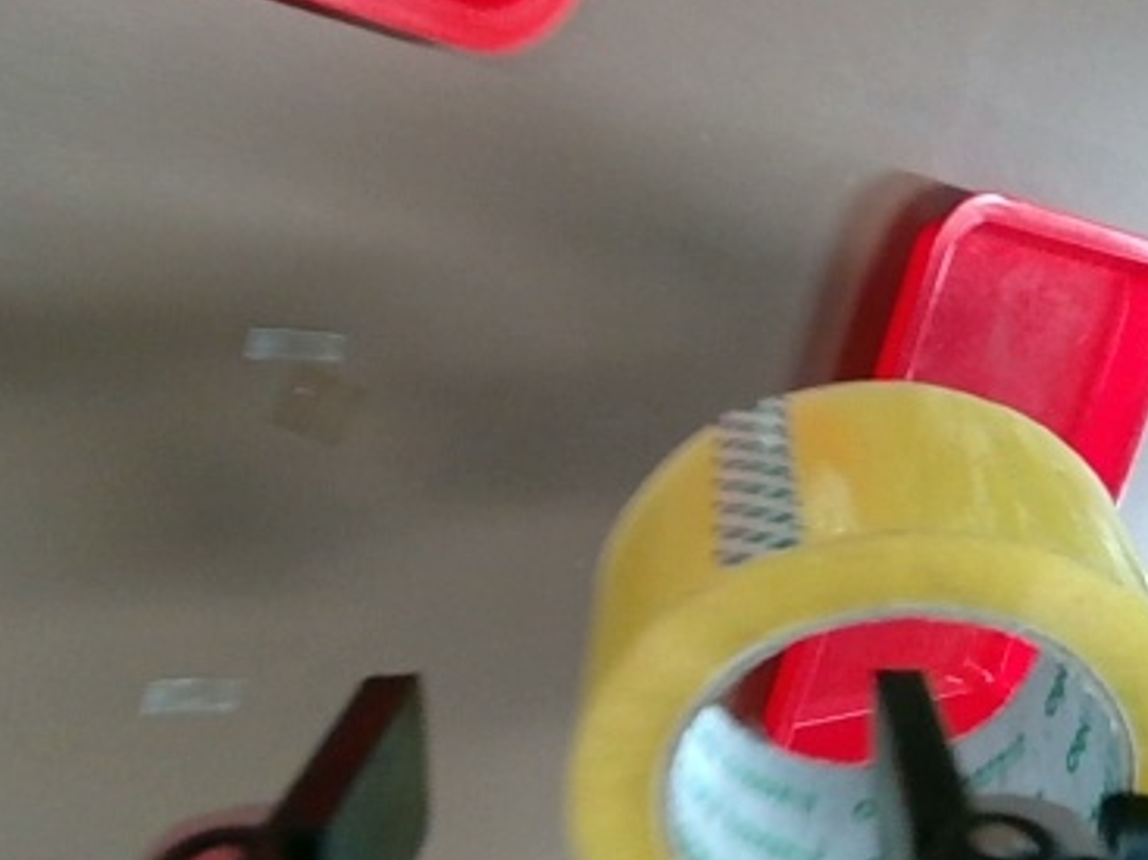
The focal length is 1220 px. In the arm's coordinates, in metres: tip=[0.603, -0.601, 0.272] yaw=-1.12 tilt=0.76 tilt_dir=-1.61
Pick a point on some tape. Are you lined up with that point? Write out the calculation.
Tape: at (852, 505)
Spot straight below the gripper: (90, 197)
Offset right in the picture ≈ 0.079 m
Offset up in the picture ≈ -0.020 m
Picture right, in the arm's axes = (cos(yaw), sin(yaw)) = (cos(-1.12), sin(-1.12)) = (0.436, -0.900)
Picture up, in the arm's axes = (-sin(yaw), cos(yaw)) = (0.900, 0.436)
Move = offset right × picture right + offset up × picture up = 0.079 × (0.436, -0.900) + (-0.020) × (0.900, 0.436) = (0.016, -0.080) m
Target = tip + move = (0.603, -0.601) + (0.016, -0.080) = (0.619, -0.681) m
Length of the move = √(0.016² + (-0.080)²) = 0.082 m
Lined up (within 0.02 m)? 0.082 ≥ 0.02, so no
